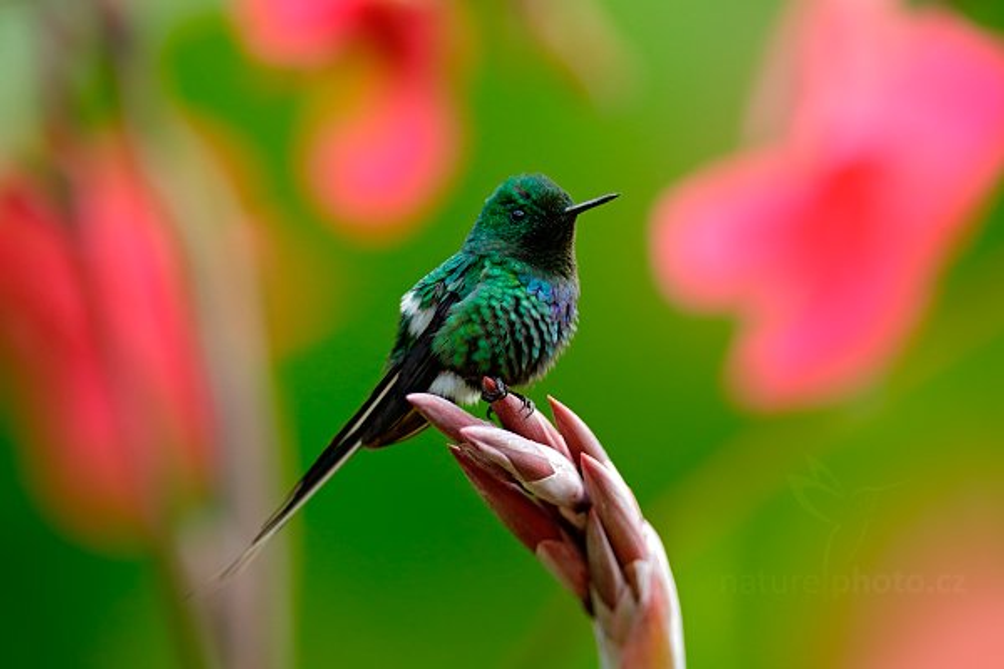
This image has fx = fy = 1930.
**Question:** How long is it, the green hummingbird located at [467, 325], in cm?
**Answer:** ~8.3 centimetres

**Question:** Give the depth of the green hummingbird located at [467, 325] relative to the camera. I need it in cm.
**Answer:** ~29.7 centimetres

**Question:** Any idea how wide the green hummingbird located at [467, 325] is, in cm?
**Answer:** ~2.3 centimetres

